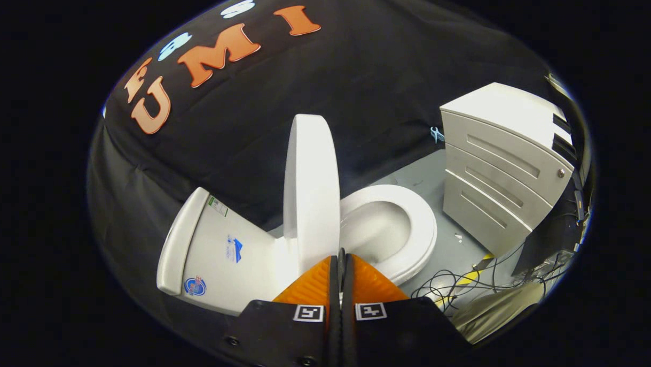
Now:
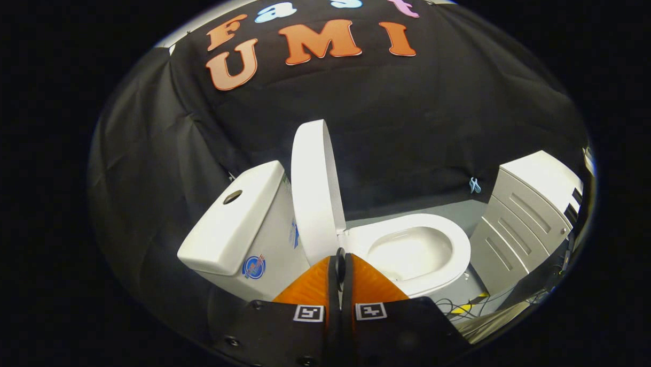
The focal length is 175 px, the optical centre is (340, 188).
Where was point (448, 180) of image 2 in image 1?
[407, 137]
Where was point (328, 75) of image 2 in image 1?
[234, 81]
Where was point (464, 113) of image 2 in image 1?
[394, 67]
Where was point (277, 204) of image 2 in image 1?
[202, 227]
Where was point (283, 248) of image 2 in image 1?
[220, 265]
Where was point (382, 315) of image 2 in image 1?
on the gripper
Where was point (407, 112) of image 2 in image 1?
[327, 85]
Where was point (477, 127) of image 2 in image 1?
[415, 76]
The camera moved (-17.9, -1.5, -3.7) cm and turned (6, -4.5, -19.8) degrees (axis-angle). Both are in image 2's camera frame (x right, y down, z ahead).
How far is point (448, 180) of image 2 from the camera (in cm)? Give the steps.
Match in image 1: (407, 137)
Lens distortion: too large to triangulate
Estimated depth ≈ 110.0 cm
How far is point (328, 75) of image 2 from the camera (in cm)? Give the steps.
Match in image 1: (234, 81)
Lens distortion: too large to triangulate
Estimated depth ≈ 68.3 cm
